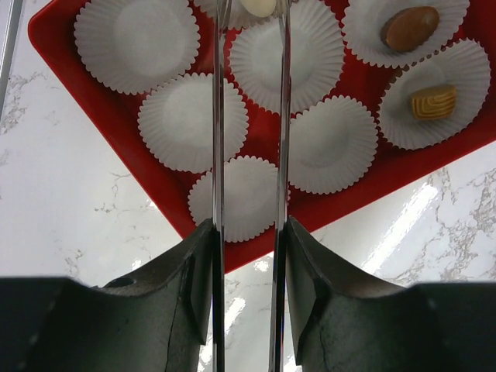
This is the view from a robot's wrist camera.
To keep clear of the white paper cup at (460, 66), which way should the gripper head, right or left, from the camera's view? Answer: left
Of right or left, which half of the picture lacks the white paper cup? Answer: left
